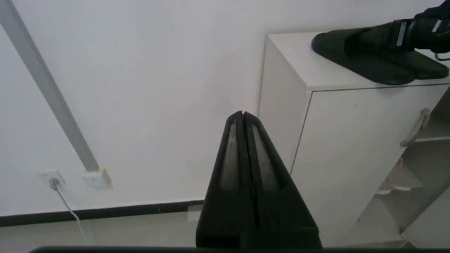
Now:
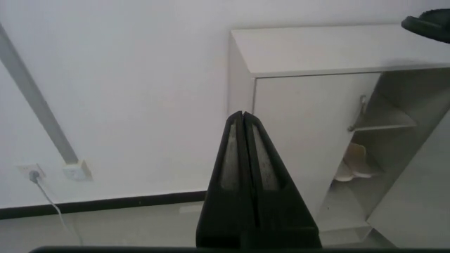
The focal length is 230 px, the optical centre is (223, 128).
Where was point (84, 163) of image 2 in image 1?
[105, 171]
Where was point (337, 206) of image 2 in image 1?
[367, 218]
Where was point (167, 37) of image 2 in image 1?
[198, 41]
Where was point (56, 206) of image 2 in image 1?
[74, 212]
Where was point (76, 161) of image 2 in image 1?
[97, 169]
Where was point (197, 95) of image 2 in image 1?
[225, 102]
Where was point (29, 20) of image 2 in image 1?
[55, 24]
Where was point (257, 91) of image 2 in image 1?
[312, 105]
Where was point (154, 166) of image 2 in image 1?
[176, 174]
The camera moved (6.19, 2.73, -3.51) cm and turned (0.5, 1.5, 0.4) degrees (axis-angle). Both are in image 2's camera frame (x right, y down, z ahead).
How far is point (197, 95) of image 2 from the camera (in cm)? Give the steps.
In image 1: (225, 102)
Lens distortion: small
Corrected for the turn = (225, 102) rotated by (-0.5, -1.5, -0.4) degrees = (219, 104)
Shift in x = 219 - 197 = 22 px
Pixels from centre = 219 - 223 = -4 px
Depth = (focal length × move right - pixels from centre × move ahead) / shift = (230 × 6.19 - (-4) × (-3.51)) / 22 = (1423.7 - 14.04) / 22 = 1409.66 / 22 = 64.1 cm
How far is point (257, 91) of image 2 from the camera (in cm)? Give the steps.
In image 1: (312, 105)
Lens distortion: small
Corrected for the turn = (312, 105) rotated by (-0.5, -1.5, -0.4) degrees = (305, 107)
Shift in x = 305 - 257 = 48 px
Pixels from centre = 305 - 223 = 82 px
Depth = (focal length × move right - pixels from centre × move ahead) / shift = (230 × 6.19 - 82 × (-3.51)) / 48 = (1423.7 - (-287.82)) / 48 = 1711.52 / 48 = 35.7 cm
